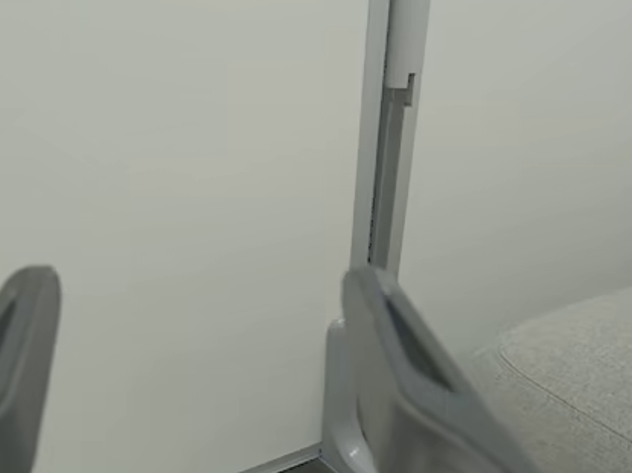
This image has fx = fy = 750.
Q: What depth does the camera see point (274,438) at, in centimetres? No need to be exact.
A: 84
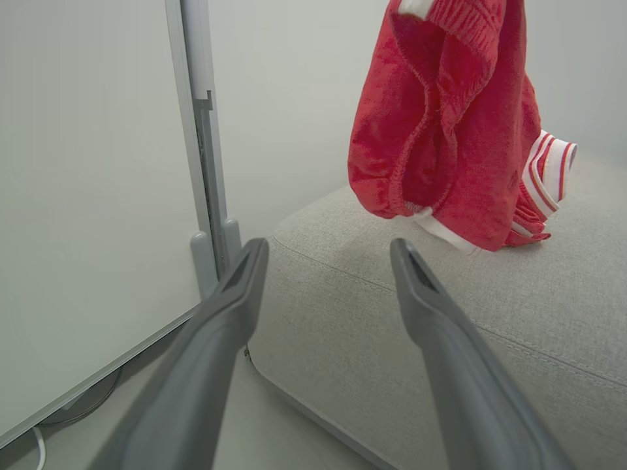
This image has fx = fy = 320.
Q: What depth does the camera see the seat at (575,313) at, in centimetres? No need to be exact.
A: 27
